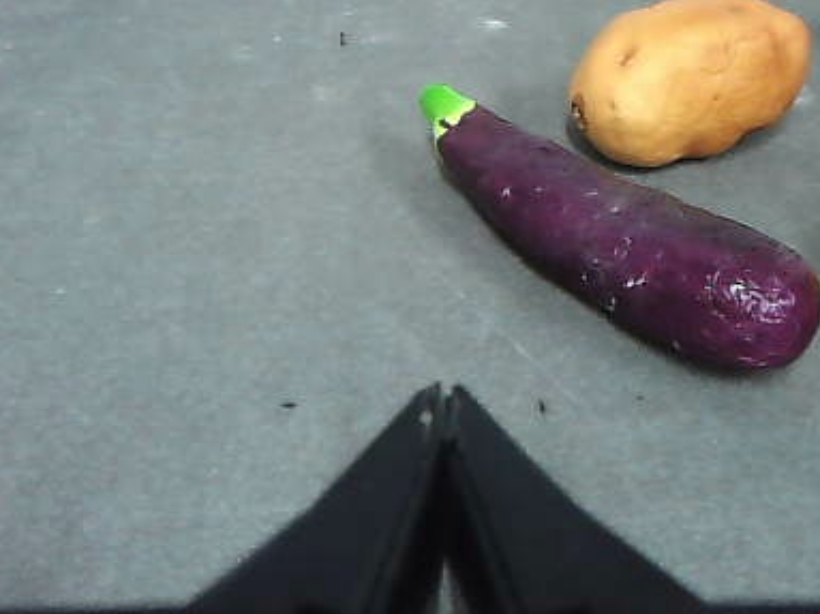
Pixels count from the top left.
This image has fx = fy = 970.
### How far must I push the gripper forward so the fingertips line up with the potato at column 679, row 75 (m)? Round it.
Approx. 0.23m.

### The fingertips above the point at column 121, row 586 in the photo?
Yes.

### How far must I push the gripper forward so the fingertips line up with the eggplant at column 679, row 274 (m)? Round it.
Approx. 0.13m.

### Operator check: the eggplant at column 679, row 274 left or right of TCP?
Right.

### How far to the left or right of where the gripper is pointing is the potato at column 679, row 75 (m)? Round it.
0.09m to the right.

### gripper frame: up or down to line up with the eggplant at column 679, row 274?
Down.

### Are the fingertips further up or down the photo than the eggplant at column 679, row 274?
Down.

